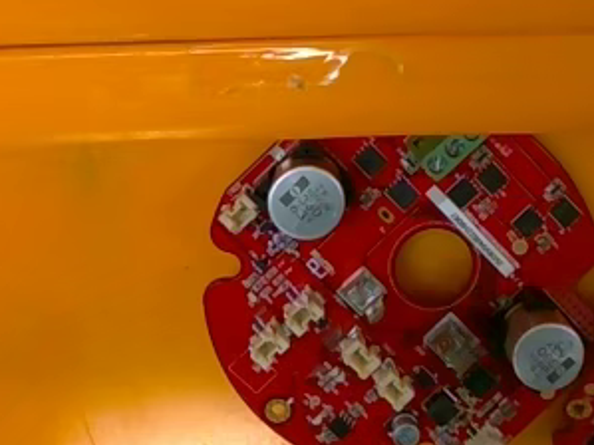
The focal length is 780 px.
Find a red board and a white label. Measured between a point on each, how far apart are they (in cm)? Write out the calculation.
Red board: pixel (312, 390), depth: about 18.2 cm
White label: pixel (471, 231), depth: about 17.9 cm
Difference across the image: about 5.3 cm
Depth difference = 18.2 - 17.9 = 0.3 cm
Distance = sqrt(difference across the image^2 + depth difference^2) = sqrt(5.3^2 + 0.3^2) = 5.3 cm
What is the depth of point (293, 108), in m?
0.113
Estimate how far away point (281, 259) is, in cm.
17.6
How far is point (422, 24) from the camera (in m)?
0.110
